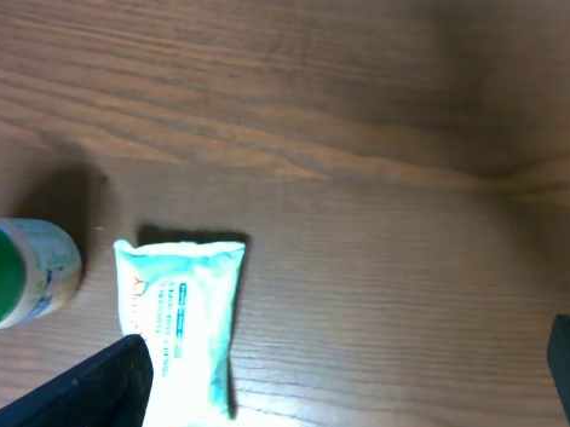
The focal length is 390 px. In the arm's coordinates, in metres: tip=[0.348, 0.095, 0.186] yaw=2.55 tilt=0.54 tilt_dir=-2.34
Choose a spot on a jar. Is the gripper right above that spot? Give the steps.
Jar: pixel (18, 259)
Going straight down, the gripper lands at: (311, 290)
Gap right in the picture: about -0.162 m
Gap up in the picture: about 0.021 m
Picture right, in the arm's axes = (cos(yaw), sin(yaw)) = (cos(2.55), sin(2.55)) = (-0.830, 0.558)
Picture up, in the arm's axes = (-sin(yaw), cos(yaw)) = (-0.558, -0.830)
Move = gap right * picture right + gap up * picture up = -0.162 * (-0.830, 0.558) + 0.021 * (-0.558, -0.830) = (0.123, -0.108) m
New position = tip + move = (0.348, 0.095) + (0.123, -0.108) = (0.471, -0.013) m
Distance to move = sqrt(0.123^2 + (-0.108)^2) = 0.164 m
Lined up (within 0.02 m)? 0.164 >= 0.02, so no
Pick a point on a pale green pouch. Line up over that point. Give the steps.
Pale green pouch: pixel (177, 277)
Going straight down, the gripper lands at: (311, 290)
Gap right in the picture: about -0.089 m
Gap up in the picture: about 0.010 m
Picture right, in the arm's axes = (cos(yaw), sin(yaw)) = (cos(2.55), sin(2.55)) = (-0.830, 0.558)
Picture up, in the arm's axes = (-sin(yaw), cos(yaw)) = (-0.558, -0.830)
Move = gap right * picture right + gap up * picture up = -0.089 * (-0.830, 0.558) + 0.010 * (-0.558, -0.830) = (0.068, -0.058) m
New position = tip + move = (0.348, 0.095) + (0.068, -0.058) = (0.416, 0.037) m
Distance to move = sqrt(0.068^2 + (-0.058)^2) = 0.089 m
Lined up before moving (within 0.02 m)? 0.089 >= 0.02, so no
